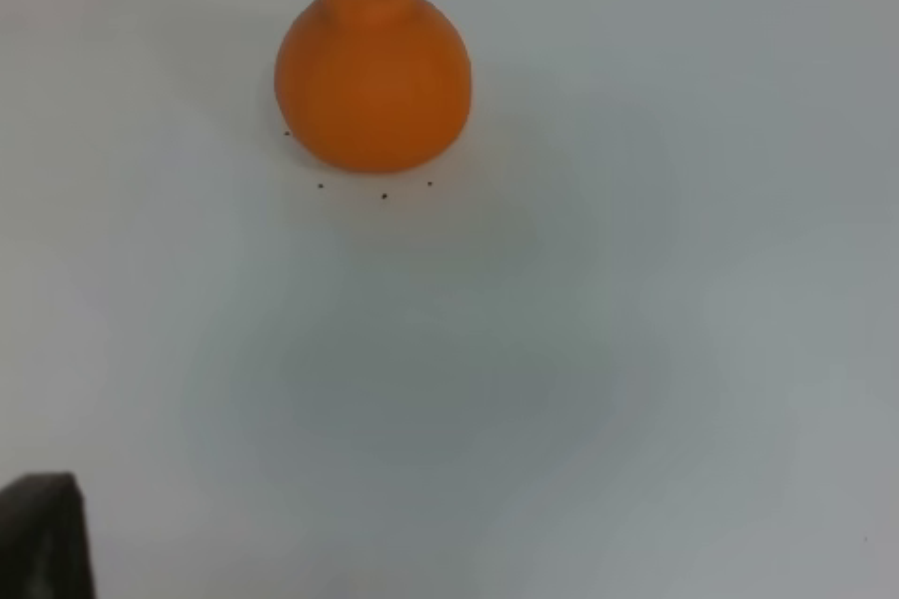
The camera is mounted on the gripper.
Input: Work out how far the orange is from the camera's viewpoint. I need it in inches. Answer in JSON.
Output: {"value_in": 17.5}
Input: Does the orange surpass 1.7 in in width? Answer in JSON.
Output: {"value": true}
